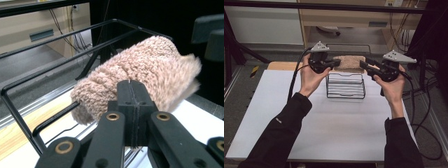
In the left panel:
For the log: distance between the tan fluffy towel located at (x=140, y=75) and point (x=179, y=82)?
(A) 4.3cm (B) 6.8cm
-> (A) 4.3cm
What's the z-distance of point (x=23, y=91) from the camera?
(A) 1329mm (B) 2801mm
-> (A) 1329mm
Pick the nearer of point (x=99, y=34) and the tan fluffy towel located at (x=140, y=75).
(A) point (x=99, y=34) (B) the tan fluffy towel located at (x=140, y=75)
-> (B) the tan fluffy towel located at (x=140, y=75)
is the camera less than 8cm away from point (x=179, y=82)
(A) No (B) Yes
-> (A) No
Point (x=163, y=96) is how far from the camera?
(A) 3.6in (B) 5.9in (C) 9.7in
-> (B) 5.9in
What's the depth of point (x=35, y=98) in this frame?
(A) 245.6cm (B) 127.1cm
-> (B) 127.1cm
